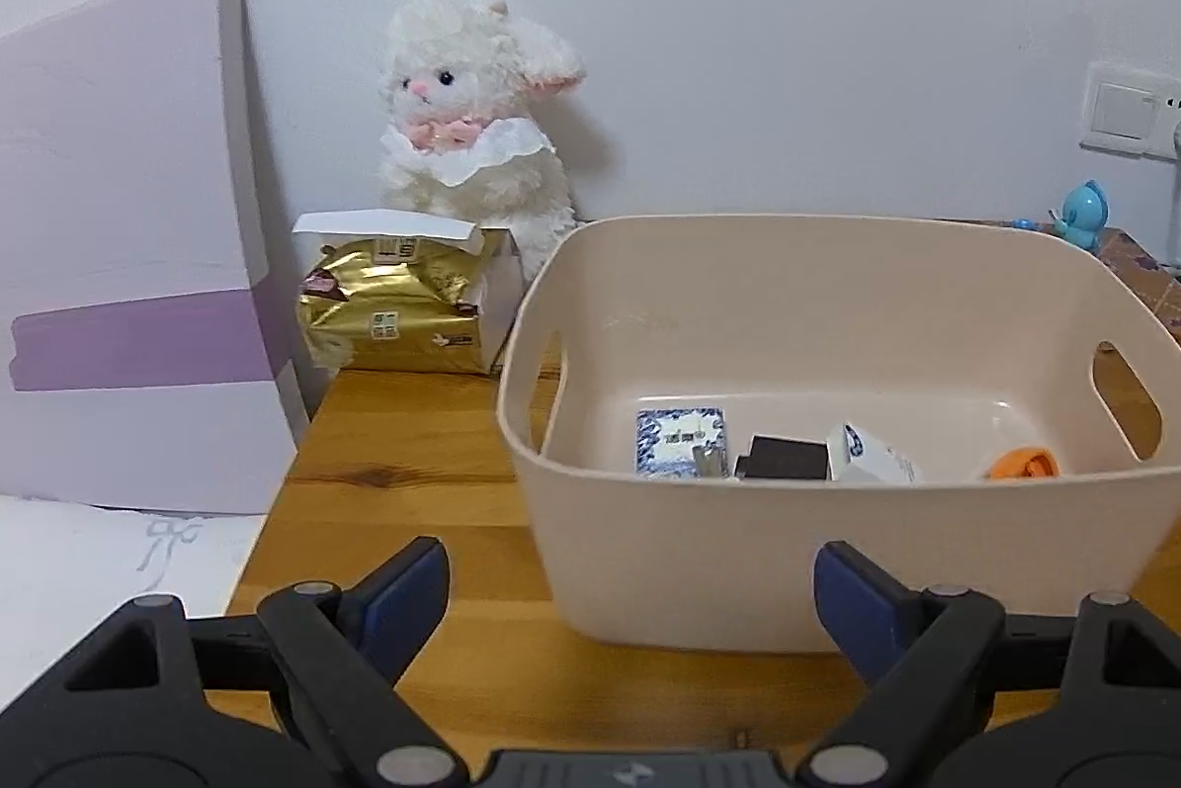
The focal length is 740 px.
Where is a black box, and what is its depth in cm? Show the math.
Location: (784, 459)
Endpoints: (741, 457), (828, 459)
Size in the image = sqrt((828 - 741)**2 + (459 - 457)**2) = 87 px
True size ~ 4.4 cm
Depth = focal length * true size / size in the image = 740 * 4.4 / 87 = 37.4 cm
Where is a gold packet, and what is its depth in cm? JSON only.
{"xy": [396, 315], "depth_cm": 46.5}
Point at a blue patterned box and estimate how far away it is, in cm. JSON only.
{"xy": [678, 439], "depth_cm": 38.7}
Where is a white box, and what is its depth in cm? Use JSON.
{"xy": [871, 454], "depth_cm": 35.2}
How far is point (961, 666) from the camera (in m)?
0.077
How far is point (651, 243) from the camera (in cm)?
39.5
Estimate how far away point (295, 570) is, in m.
0.347
